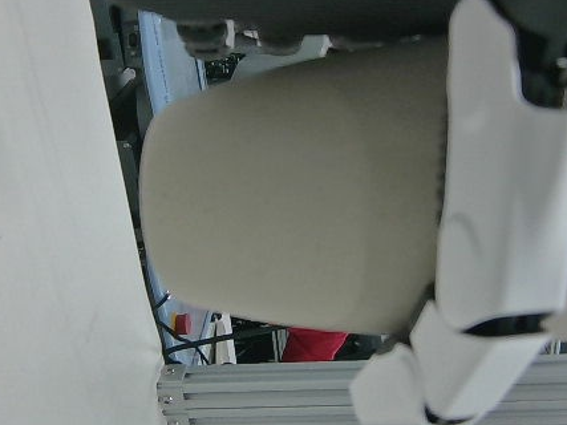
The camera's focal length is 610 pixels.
| more distant of point (167, 174) / point (63, 324) | point (63, 324) |
| measured depth of point (433, 195) (cm) | 10.5 |
| point (566, 407) z-depth (cm) | 55.7 |
| depth to point (538, 393) (cm) | 55.7 |
| point (417, 253) depth from viewpoint (cm) | 10.7 |
